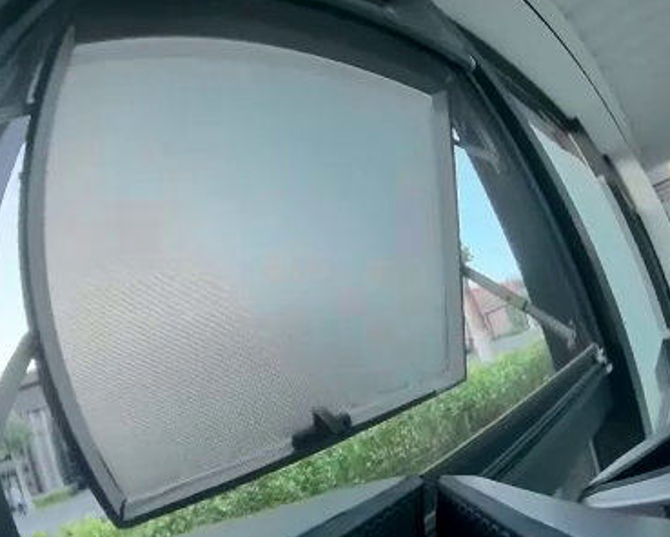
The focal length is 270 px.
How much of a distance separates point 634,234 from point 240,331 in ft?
7.285

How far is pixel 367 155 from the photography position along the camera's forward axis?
1.902 feet

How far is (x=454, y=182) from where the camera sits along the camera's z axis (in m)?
0.624

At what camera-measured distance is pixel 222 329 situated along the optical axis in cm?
43.9

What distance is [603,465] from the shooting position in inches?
10.75

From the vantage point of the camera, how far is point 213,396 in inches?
16.39

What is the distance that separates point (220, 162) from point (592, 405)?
2.277 feet

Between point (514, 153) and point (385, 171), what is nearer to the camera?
point (514, 153)

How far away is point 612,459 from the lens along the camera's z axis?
0.261 metres

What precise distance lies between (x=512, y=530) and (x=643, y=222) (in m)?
3.205

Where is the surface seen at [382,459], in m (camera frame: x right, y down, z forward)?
(0.161, 0.836, 1.017)

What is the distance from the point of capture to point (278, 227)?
19.46 inches

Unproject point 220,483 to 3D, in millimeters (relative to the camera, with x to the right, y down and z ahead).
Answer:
(-217, 331, 379)

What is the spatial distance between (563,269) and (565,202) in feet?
0.444

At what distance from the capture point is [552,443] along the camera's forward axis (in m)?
0.190

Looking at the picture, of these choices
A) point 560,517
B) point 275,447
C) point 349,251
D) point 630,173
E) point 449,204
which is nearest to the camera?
point 560,517

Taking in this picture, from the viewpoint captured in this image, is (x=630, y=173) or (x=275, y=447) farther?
(x=630, y=173)

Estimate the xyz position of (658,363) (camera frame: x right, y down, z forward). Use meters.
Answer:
(1.791, 0.428, 0.787)

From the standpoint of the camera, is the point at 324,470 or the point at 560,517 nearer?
the point at 560,517

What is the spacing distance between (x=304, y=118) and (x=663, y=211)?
10.014 feet

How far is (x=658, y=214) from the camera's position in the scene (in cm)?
145.9

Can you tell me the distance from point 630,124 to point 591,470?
3.459m

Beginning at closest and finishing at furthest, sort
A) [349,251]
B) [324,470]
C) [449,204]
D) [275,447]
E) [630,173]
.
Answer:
[275,447]
[349,251]
[449,204]
[324,470]
[630,173]
